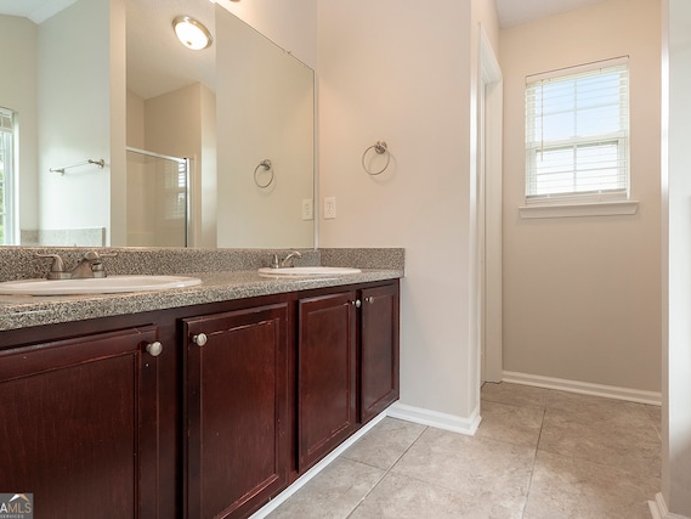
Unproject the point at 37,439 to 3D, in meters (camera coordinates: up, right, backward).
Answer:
(-0.34, -0.58, -0.68)

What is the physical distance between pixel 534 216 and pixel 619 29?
1286 mm

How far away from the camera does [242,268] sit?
180 cm

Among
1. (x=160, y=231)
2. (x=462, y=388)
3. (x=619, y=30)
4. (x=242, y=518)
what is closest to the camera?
(x=242, y=518)

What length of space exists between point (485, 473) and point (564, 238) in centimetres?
171

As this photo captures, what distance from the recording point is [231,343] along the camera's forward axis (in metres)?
1.05

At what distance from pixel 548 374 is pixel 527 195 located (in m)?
1.31

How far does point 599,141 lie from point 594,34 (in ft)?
2.34

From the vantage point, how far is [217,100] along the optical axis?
1.72 metres

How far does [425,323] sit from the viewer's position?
198 cm

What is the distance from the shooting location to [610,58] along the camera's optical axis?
237 cm

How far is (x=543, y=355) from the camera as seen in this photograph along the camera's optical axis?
259 cm

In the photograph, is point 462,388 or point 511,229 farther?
point 511,229

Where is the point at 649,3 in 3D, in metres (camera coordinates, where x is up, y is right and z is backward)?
(1.61, 1.91, -2.25)

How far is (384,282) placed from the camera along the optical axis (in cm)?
189

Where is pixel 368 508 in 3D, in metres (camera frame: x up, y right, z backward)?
(-0.92, 0.09, -1.32)

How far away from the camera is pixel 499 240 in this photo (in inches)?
104

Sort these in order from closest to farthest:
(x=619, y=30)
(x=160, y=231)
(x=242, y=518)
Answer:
(x=242, y=518) → (x=160, y=231) → (x=619, y=30)

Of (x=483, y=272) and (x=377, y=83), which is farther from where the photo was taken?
(x=483, y=272)

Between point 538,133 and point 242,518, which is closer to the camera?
point 242,518

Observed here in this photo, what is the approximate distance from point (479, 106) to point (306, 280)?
1.53m

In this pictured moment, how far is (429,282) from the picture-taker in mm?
1968

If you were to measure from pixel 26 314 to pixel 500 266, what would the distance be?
8.71 feet
